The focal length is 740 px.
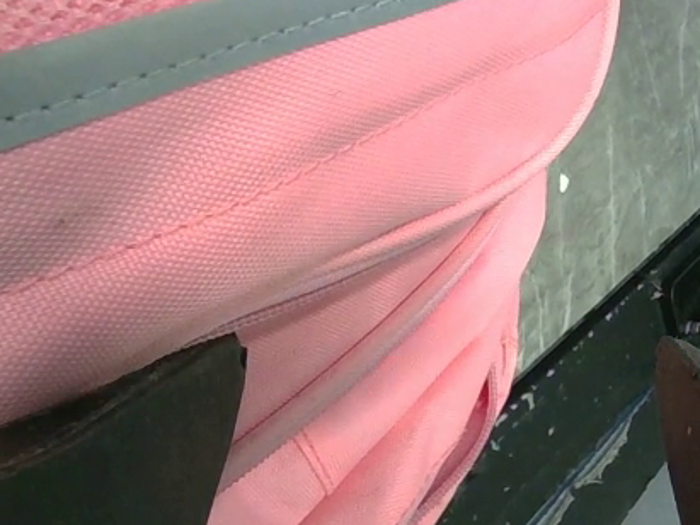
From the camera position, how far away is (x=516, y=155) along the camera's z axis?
0.525ft

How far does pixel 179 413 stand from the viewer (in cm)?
12.5

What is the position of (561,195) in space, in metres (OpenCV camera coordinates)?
(0.110, -0.035, 0.370)

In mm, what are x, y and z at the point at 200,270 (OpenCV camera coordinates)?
(-22, 1, 115)

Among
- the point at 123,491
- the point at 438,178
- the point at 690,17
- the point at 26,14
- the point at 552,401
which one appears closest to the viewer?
the point at 26,14

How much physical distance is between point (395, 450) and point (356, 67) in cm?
10.9

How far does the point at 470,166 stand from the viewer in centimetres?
15.0

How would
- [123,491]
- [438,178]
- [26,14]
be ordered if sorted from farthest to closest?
[438,178] → [123,491] → [26,14]

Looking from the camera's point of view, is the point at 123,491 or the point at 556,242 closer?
the point at 123,491

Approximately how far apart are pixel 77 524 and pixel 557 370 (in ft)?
1.006

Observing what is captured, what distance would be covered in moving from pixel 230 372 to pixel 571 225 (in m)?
0.271

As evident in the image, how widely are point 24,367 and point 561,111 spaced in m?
0.119

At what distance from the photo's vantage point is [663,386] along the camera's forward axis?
134 mm

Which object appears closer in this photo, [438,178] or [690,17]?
[438,178]

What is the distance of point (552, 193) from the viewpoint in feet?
1.198

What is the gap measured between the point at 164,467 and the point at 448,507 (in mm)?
226

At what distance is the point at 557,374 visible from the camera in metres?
0.368

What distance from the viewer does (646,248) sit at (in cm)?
42.6

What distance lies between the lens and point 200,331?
0.418ft

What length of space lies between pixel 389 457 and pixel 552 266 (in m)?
0.207

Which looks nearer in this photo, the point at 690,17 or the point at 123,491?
the point at 123,491

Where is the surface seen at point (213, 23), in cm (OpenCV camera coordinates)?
(-1.7, -3.0, 9.6)

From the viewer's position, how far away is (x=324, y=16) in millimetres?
106
